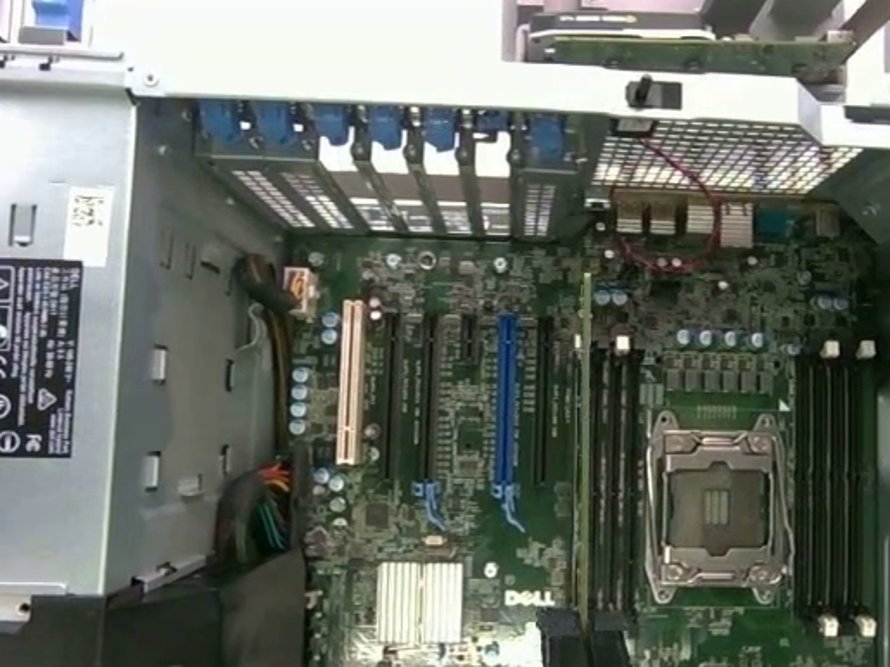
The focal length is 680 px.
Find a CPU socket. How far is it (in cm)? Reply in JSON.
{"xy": [716, 505], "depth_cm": 36.9}
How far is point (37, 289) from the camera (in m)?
0.219
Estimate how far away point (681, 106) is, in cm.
23.0
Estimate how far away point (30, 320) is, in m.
0.218
